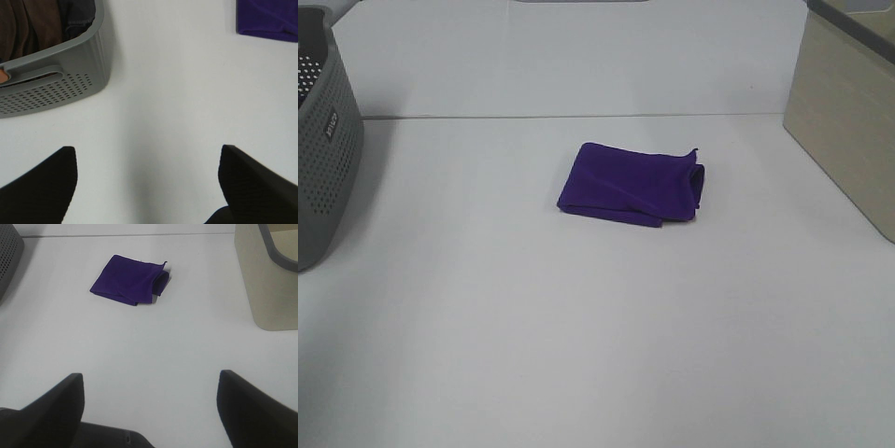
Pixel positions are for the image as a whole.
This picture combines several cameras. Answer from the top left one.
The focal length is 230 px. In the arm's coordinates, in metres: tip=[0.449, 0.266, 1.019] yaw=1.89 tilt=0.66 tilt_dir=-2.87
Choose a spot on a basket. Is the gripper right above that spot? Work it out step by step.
Basket: at (55, 89)
Spot straight below the gripper: (136, 168)
Offset right in the image ≈ -0.129 m
Offset up in the image ≈ 0.114 m
Image right, in the arm's axes = (cos(yaw), sin(yaw)) = (cos(1.89), sin(1.89)) = (-0.314, 0.949)
Image up, in the arm's axes = (-sin(yaw), cos(yaw)) = (-0.949, -0.314)
Move = offset right · image right + offset up · image up = -0.129 · (-0.314, 0.949) + 0.114 · (-0.949, -0.314) = (-0.068, -0.158) m
Goal = tip + move = (0.449, 0.266) + (-0.068, -0.158) = (0.381, 0.108) m
Distance to move = √((-0.068)² + (-0.158)²) = 0.172 m
Lined up (within 0.02 m)? 0.172 ≥ 0.02, so no
